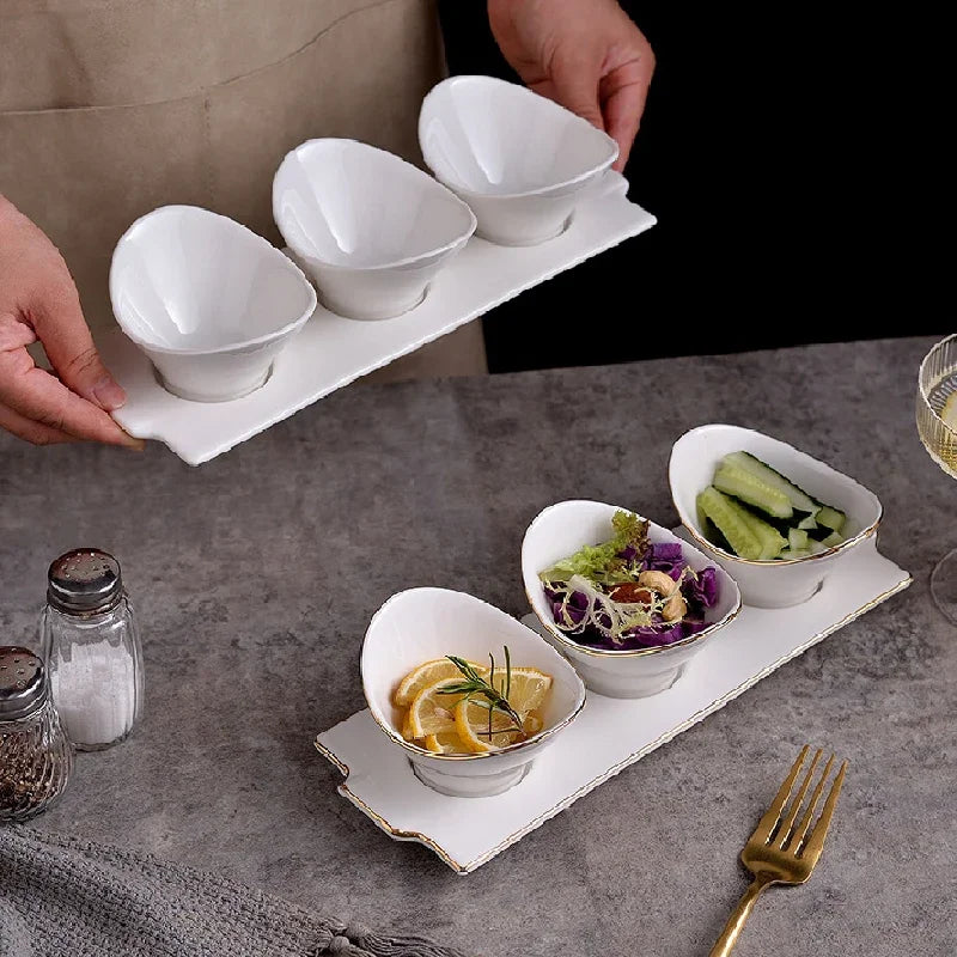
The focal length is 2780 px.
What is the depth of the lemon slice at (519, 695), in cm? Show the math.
Endpoints: (492, 686), (552, 686)
Real size ≈ 2.7 cm
Size in pixels = 552 - 492 = 60 px
Depth = focal length × real size / size in pixels = 2780 × 2.7 / 60 = 125.1 cm
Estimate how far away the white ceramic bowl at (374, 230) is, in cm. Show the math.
Endpoints: (278, 166), (433, 281)
Real size ≈ 10.0 cm
Size in pixels = √((433 - 278)² + (281 - 166)²) = 193 px
Depth = focal length × real size / size in pixels = 2780 × 10.0 / 193 = 144.0 cm
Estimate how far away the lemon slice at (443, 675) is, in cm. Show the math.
Endpoints: (392, 701), (487, 665)
Real size ≈ 4.7 cm
Size in pixels = √((487 - 392)² + (701 - 665)²) = 102 px
Depth = focal length × real size / size in pixels = 2780 × 4.7 / 102 = 128.1 cm
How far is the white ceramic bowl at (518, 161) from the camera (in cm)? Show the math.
Endpoints: (423, 101), (590, 194)
Real size ≈ 10.3 cm
Size in pixels = √((590 - 423)² + (194 - 101)²) = 191 px
Depth = focal length × real size / size in pixels = 2780 × 10.3 / 191 = 149.9 cm
